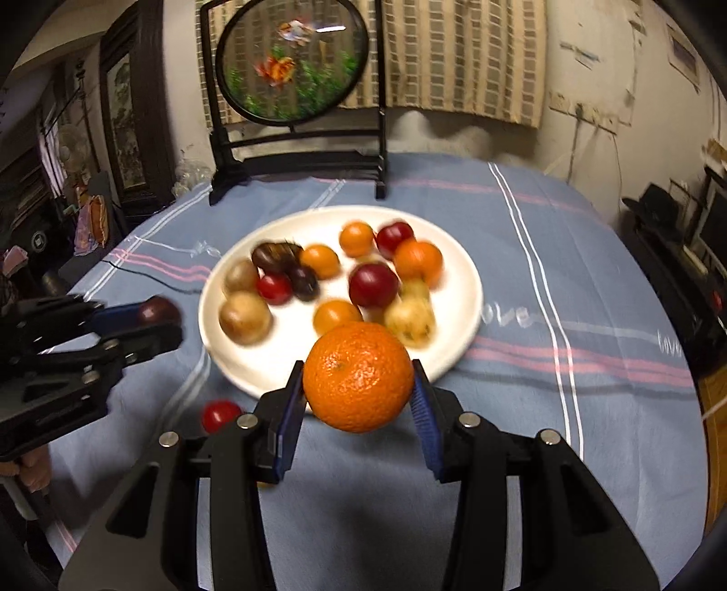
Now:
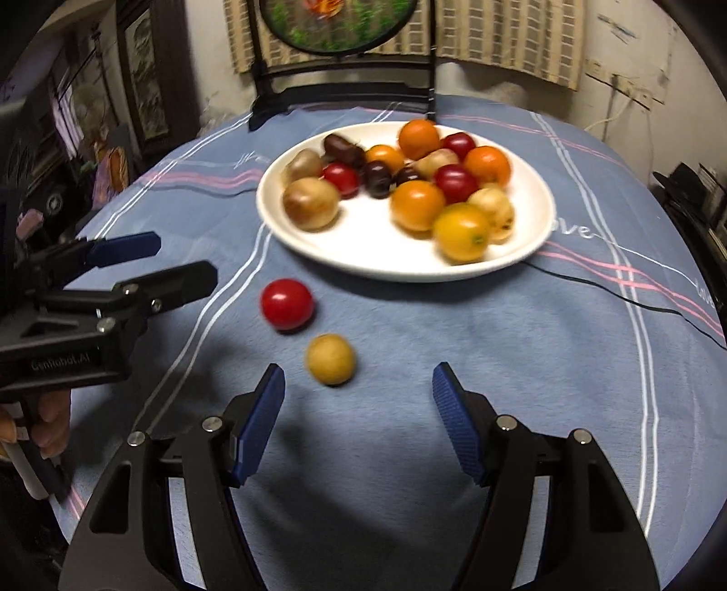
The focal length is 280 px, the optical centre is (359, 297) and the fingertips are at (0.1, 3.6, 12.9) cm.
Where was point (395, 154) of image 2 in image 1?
[330, 254]
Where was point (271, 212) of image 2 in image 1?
[208, 330]
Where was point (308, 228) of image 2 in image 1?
[241, 343]
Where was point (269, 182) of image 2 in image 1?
[211, 291]
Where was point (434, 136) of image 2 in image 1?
[364, 234]
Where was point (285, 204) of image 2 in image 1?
[220, 320]
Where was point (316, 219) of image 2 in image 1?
[246, 336]
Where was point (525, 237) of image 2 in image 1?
[449, 340]
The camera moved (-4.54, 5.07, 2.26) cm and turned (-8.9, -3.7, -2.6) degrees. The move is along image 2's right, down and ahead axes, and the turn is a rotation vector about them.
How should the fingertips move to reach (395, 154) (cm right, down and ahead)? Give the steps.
In image 1: (330, 254)
Lens distortion: too large to triangulate
Estimated depth ≈ 23.2 cm
Right of the camera ≈ 3.3 cm
Down from the camera ≈ -13.1 cm
Offset = (right, down, depth) − fingertips = (3.3, -13.1, 23.2) − (0.1, 3.6, 12.9) = (3.2, -16.7, 10.3) cm
Between the fingers? no
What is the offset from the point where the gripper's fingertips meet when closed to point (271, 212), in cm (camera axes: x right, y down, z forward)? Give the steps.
In image 1: (208, 330)
Lens distortion: too large to triangulate
Estimated depth ≈ 19.3 cm
Right of the camera ≈ -6.5 cm
Down from the camera ≈ -6.2 cm
Offset = (right, down, depth) − fingertips = (-6.5, -6.2, 19.3) − (0.1, 3.6, 12.9) = (-6.6, -9.8, 6.4) cm
Between the fingers? no
